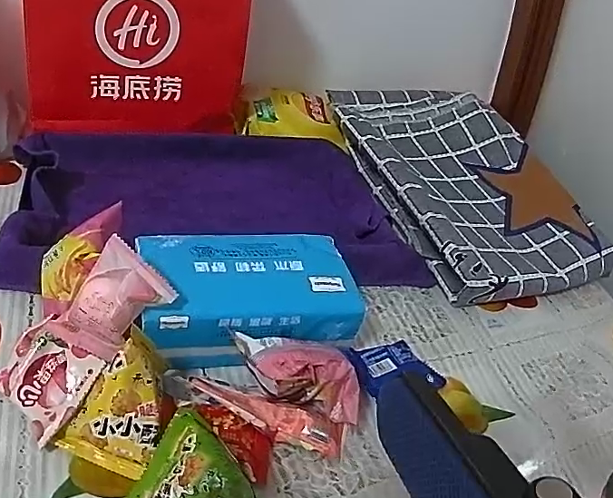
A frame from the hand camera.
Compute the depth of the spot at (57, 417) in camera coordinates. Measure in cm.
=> About 30.3 cm from the camera.
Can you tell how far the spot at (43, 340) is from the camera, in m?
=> Approximately 0.316 m.
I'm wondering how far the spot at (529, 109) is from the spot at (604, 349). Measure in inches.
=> Somewhere around 18.0 in.
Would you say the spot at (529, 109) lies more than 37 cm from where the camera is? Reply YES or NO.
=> YES
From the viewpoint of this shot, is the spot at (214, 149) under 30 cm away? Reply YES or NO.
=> NO
